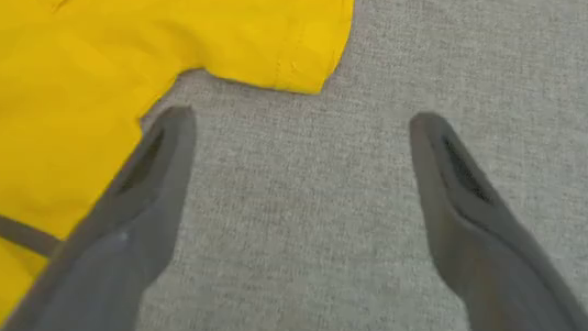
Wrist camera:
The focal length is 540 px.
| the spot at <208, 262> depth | 18.2 cm. |
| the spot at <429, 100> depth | 19.8 cm. |
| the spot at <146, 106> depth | 19.2 cm. |
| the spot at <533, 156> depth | 19.5 cm. |
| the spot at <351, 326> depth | 17.9 cm. |
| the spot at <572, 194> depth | 19.2 cm. |
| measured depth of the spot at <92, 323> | 7.3 cm. |
